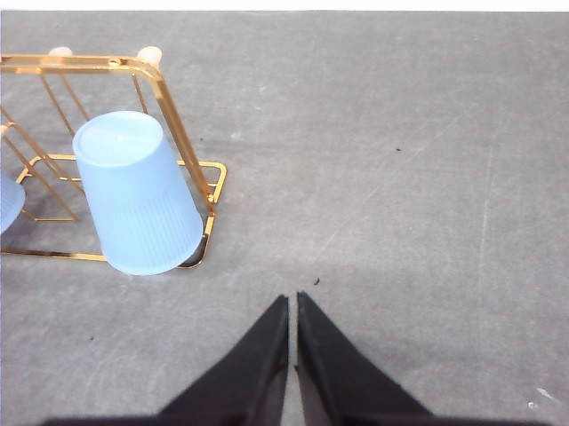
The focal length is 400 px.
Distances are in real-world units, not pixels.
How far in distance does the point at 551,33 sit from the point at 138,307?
622mm

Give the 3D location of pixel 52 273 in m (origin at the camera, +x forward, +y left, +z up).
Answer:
(0.379, 0.224, -0.058)

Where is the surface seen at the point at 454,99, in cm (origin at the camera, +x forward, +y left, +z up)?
(48.3, -19.4, 13.4)

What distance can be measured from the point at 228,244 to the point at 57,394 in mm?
180

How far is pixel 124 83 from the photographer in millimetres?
547

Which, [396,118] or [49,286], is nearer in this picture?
[49,286]

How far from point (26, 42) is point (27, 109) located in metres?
0.183

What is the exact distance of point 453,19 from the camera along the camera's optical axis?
0.584 meters

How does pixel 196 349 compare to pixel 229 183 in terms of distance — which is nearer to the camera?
pixel 196 349

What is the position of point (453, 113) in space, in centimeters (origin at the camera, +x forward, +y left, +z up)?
(46.9, -18.8, 11.5)

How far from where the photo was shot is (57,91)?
54.9 centimetres

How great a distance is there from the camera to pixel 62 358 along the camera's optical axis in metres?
0.331

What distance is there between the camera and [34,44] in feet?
2.057

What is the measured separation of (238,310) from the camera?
0.346m

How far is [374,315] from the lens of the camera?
1.098 ft

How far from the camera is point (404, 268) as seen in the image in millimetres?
358

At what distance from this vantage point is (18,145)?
49.0 cm

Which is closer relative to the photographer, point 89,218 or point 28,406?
point 28,406

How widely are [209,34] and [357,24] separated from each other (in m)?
0.221

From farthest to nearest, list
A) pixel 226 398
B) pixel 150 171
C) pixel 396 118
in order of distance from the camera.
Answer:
1. pixel 396 118
2. pixel 150 171
3. pixel 226 398

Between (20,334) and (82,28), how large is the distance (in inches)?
19.94

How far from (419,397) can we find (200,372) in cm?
16.7

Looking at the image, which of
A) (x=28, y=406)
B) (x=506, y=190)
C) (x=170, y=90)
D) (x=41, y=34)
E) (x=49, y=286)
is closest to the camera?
(x=28, y=406)
